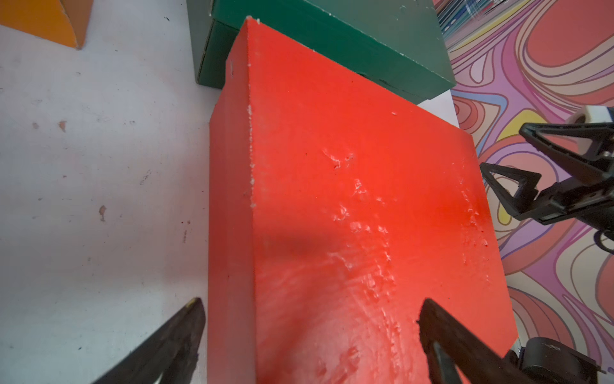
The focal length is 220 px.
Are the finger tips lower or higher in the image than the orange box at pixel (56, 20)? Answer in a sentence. In the image, the finger tips appear lower than the orange box at pixel (56, 20).
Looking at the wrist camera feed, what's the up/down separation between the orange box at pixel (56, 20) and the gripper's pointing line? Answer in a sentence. Nudge it 11.7 cm up.
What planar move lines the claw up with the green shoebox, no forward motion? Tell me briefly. 7.2 cm right and 11.6 cm up.
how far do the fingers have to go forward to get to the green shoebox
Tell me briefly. About 18.3 cm along the axis.
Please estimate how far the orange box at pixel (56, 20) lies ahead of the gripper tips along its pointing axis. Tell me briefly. Estimated 11.3 cm.
